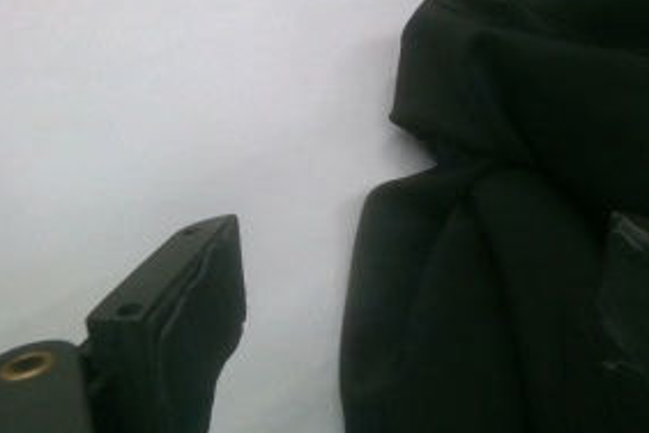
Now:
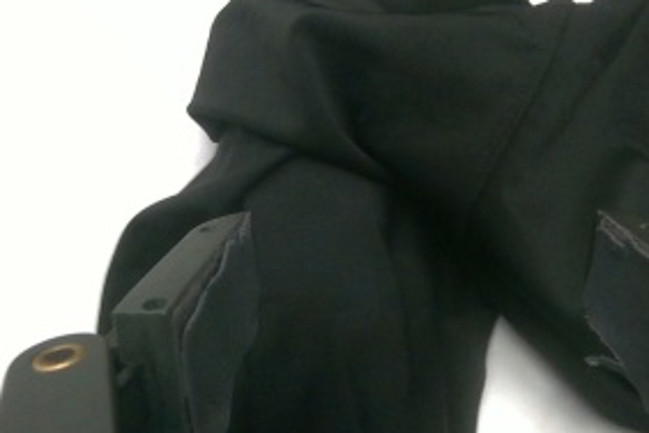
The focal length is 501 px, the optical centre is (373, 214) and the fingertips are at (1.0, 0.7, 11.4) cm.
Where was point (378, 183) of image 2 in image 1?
[565, 195]
